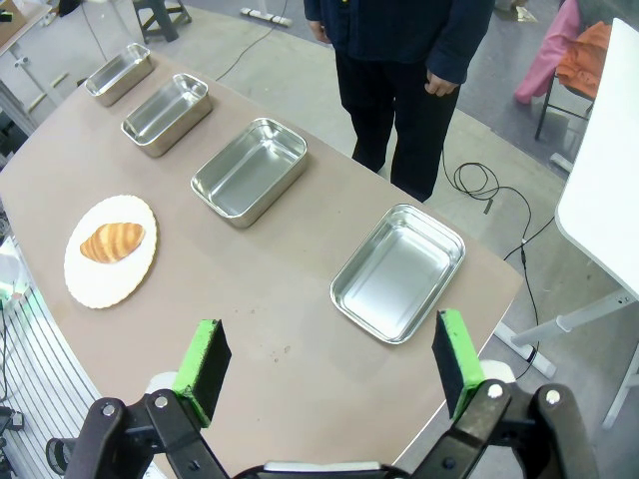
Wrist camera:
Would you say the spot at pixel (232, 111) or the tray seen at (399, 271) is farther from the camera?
the spot at pixel (232, 111)
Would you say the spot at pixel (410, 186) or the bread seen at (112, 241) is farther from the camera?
the spot at pixel (410, 186)
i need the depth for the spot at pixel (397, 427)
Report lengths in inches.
17.4 inches
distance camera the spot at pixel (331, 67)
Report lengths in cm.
201.4 centimetres
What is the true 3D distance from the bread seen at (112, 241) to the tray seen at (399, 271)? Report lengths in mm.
487 millimetres
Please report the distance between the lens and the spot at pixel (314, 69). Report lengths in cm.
201.8 centimetres
